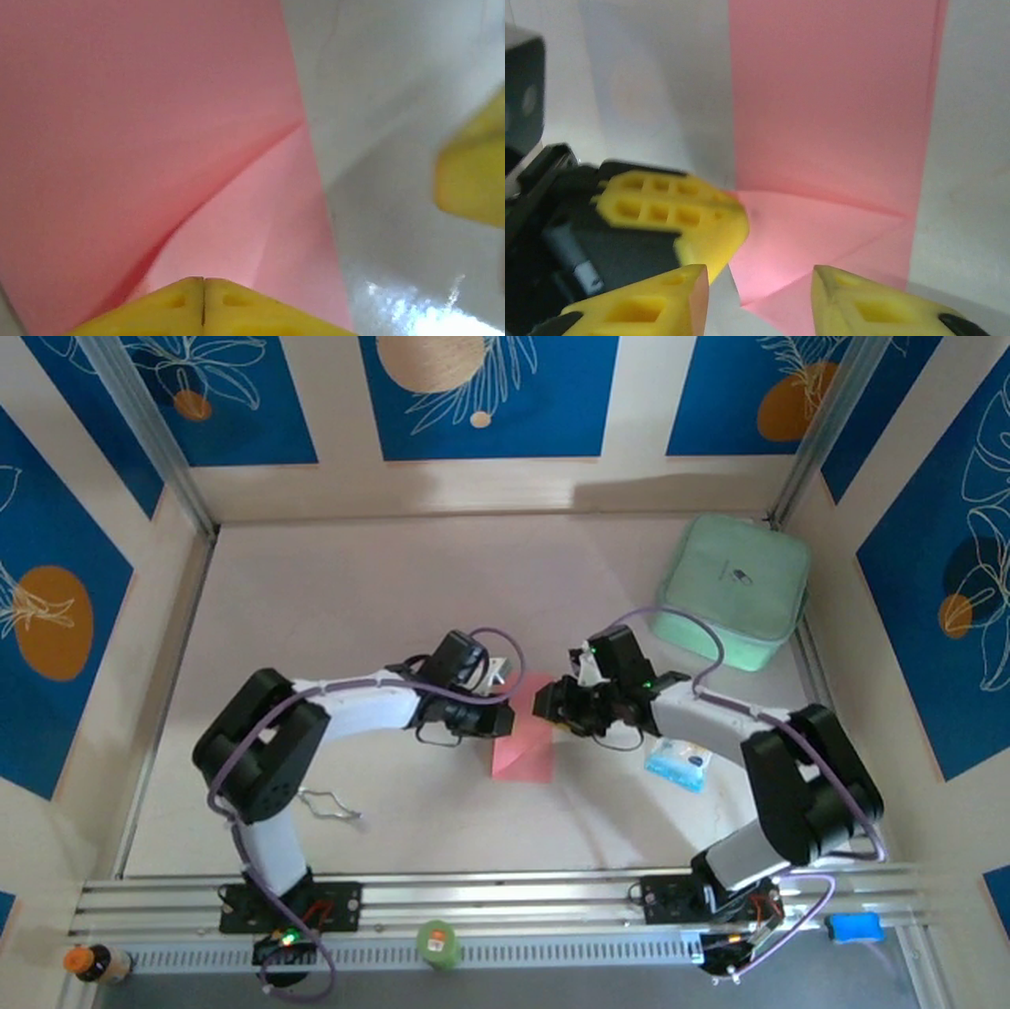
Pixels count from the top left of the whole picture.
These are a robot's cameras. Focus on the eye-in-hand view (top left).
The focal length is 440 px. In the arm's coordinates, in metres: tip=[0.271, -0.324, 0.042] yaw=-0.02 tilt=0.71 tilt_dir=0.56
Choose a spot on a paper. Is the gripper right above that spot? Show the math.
Paper: at (97, 62)
Spot straight below the gripper: (148, 267)
Error right in the image: about -0.013 m
Error up in the image: about 0.053 m
Image right, in the arm's axes = (cos(yaw), sin(yaw)) = (cos(-0.02), sin(-0.02)) = (1.000, -0.020)
Image up, in the arm's axes = (-sin(yaw), cos(yaw)) = (0.020, 1.000)
Move = error right * image right + error up * image up = -0.013 * (1.000, -0.020) + 0.053 * (0.020, 1.000) = (-0.012, 0.053) m
New position = tip + move = (0.271, -0.324) + (-0.012, 0.053) = (0.259, -0.271) m
Distance to move = sqrt((-0.012)^2 + 0.053^2) = 0.054 m
Lined up (within 0.02 m)? 0.054 >= 0.02, so no
